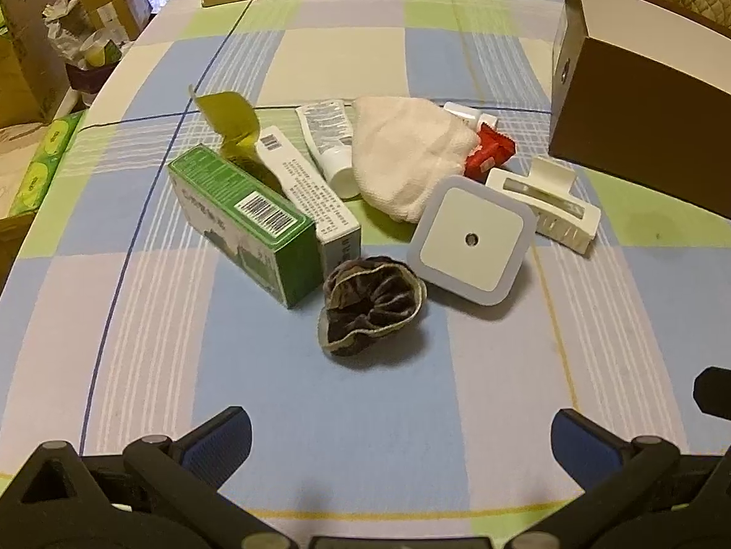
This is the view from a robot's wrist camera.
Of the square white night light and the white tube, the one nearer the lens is the square white night light.
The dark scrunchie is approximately four centimetres in width.
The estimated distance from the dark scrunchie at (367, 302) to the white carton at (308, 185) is nine centimetres.
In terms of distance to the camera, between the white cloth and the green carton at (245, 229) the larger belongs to the white cloth.
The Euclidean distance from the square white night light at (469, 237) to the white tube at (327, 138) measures sixteen centimetres.
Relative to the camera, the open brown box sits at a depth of thirty-one centimetres.
